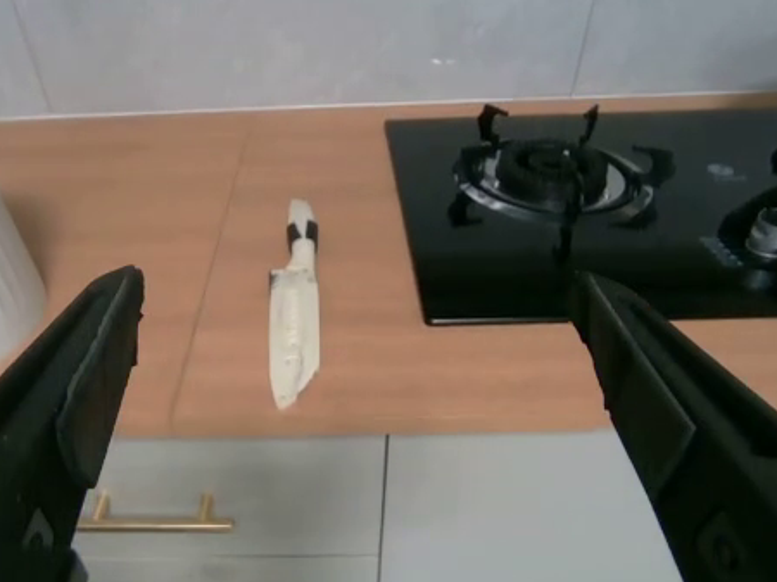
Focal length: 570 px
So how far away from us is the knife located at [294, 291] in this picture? The knife located at [294, 291] sits about 45 cm away.
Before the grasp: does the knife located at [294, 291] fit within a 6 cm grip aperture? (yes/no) yes
